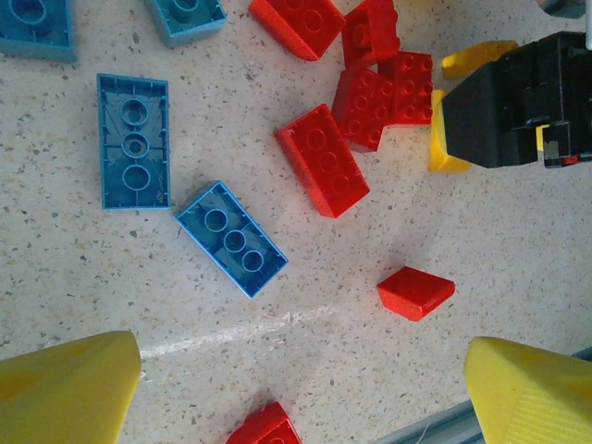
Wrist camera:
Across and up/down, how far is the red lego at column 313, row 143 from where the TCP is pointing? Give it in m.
right: 0.006, up: 0.016
